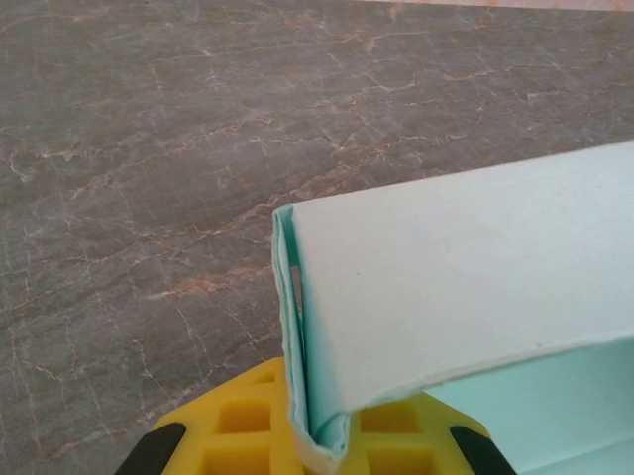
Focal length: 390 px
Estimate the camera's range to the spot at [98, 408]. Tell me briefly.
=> Approximately 15.8 centimeters.
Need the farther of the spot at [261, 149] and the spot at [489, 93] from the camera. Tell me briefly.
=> The spot at [489, 93] lies farther out.
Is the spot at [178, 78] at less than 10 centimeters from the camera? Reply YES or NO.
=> NO
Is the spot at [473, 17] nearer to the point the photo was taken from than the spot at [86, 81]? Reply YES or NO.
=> NO
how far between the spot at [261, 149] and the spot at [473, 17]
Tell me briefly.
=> About 28.4 centimeters apart.
